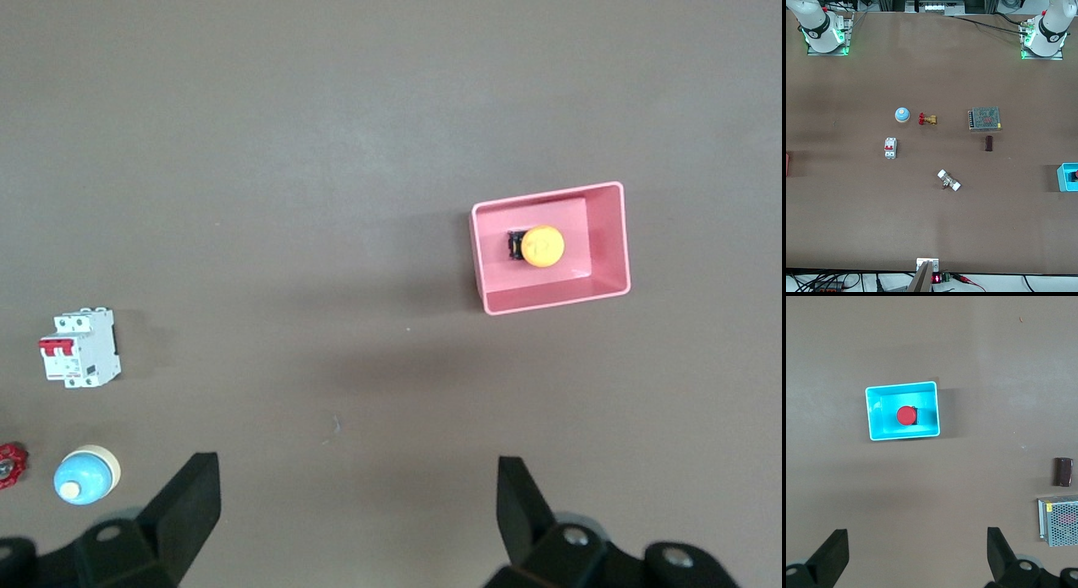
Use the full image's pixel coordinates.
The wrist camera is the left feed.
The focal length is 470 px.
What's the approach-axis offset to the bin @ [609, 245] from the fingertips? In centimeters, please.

approximately 33 centimeters

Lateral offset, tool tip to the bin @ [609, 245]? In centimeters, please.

right 23 centimeters

